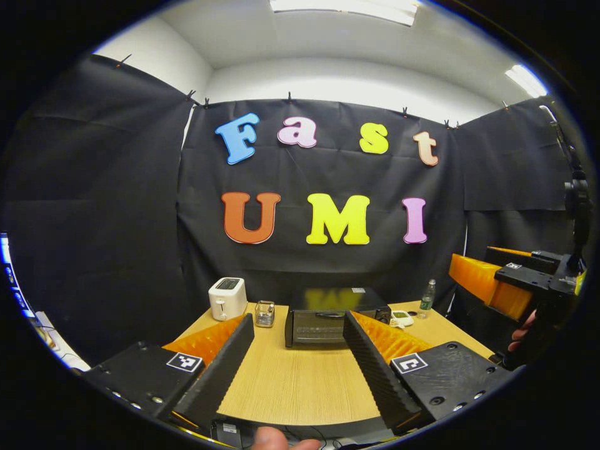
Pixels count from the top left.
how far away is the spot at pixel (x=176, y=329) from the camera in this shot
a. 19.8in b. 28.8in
b
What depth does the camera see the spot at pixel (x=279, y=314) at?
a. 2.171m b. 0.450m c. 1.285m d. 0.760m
d
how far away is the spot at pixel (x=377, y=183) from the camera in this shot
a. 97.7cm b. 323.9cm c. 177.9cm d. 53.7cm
a
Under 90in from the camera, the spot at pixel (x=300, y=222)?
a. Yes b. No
a
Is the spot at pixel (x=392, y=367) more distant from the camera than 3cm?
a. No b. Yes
b
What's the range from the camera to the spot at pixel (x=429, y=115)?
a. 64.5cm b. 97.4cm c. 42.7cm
b
